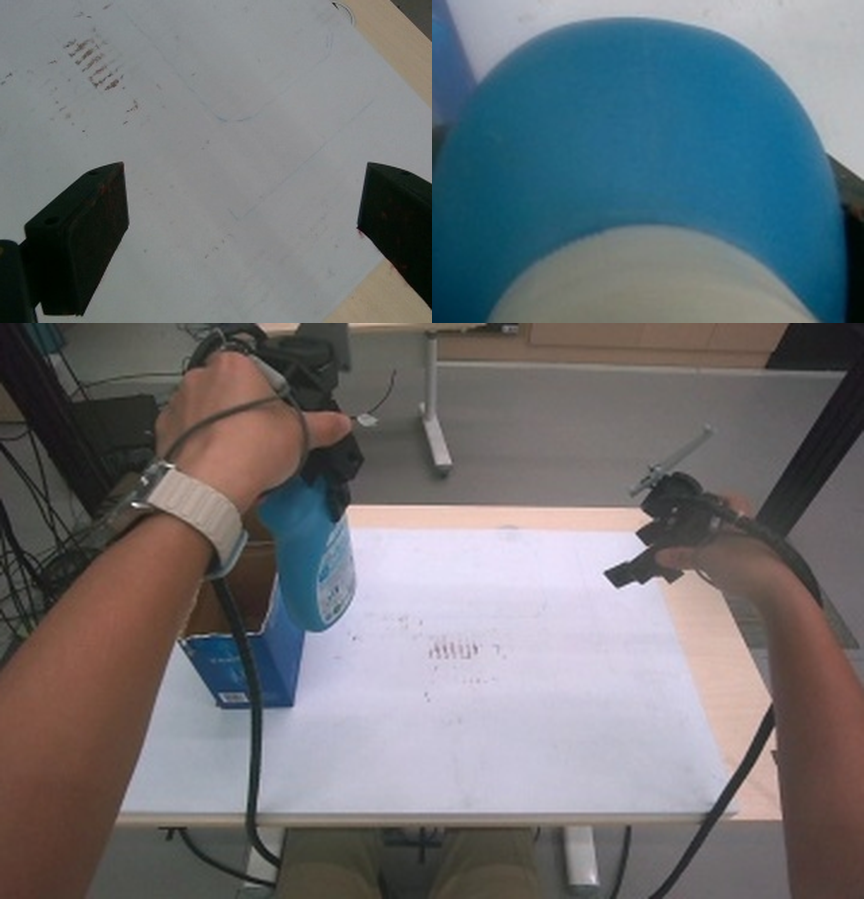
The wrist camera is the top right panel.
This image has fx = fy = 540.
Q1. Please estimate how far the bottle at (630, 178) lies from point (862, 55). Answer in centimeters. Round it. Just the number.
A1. 43

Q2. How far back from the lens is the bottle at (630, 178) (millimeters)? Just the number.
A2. 69

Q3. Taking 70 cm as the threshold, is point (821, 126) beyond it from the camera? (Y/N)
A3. N

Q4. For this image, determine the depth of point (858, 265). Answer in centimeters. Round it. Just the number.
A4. 9

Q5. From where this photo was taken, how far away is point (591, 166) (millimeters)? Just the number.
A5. 69

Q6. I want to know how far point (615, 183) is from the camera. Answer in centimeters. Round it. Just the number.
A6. 7

